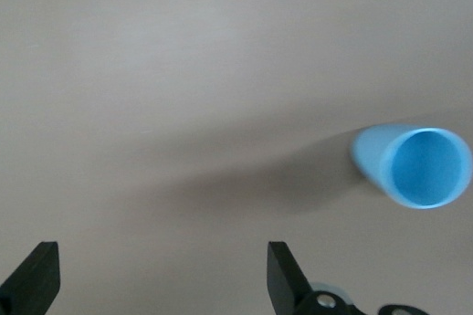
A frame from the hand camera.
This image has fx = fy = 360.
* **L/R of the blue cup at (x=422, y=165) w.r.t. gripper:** right
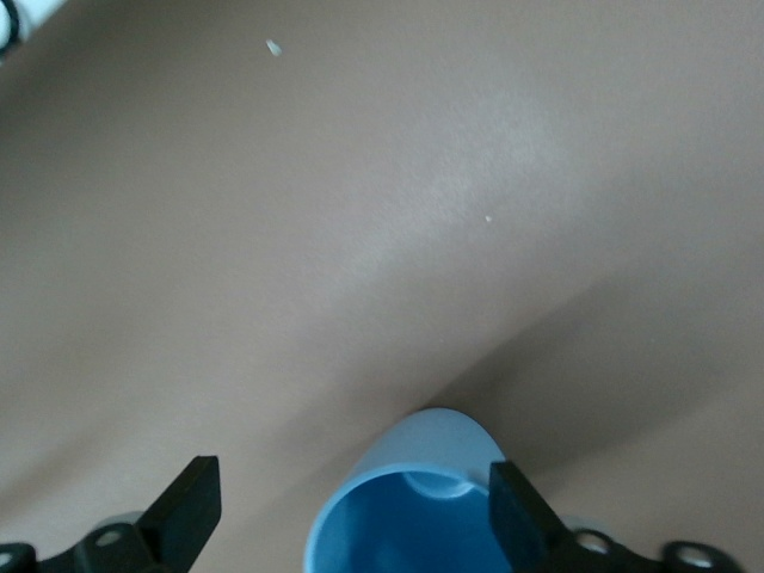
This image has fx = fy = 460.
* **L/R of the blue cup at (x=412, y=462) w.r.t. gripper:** right
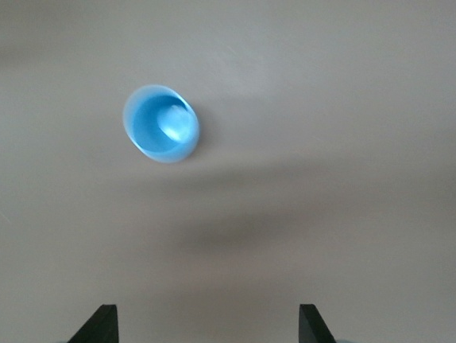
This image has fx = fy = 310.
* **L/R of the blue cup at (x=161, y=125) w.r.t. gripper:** left
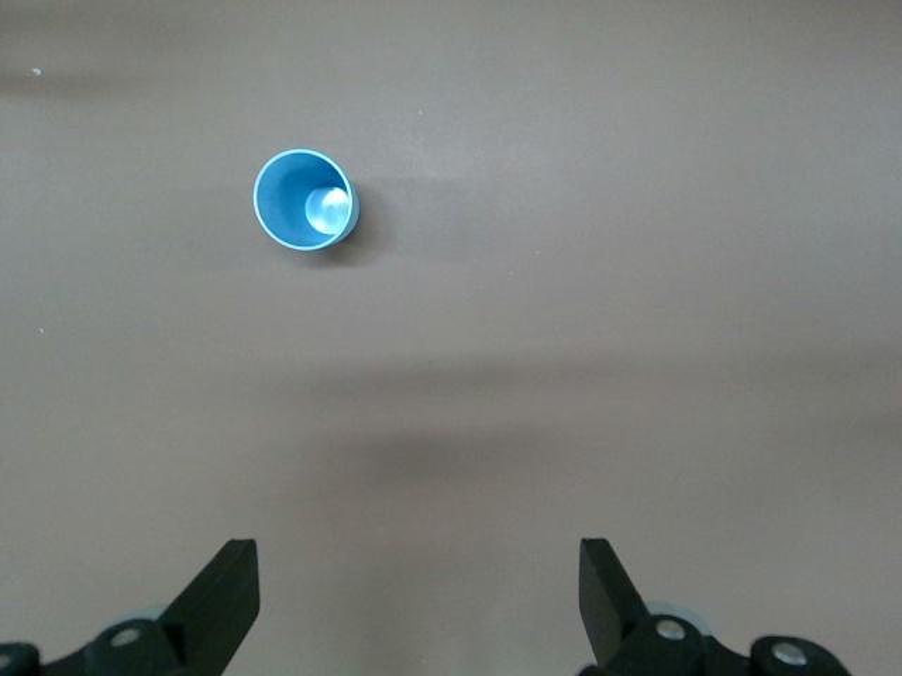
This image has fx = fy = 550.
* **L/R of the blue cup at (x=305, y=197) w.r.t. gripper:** left
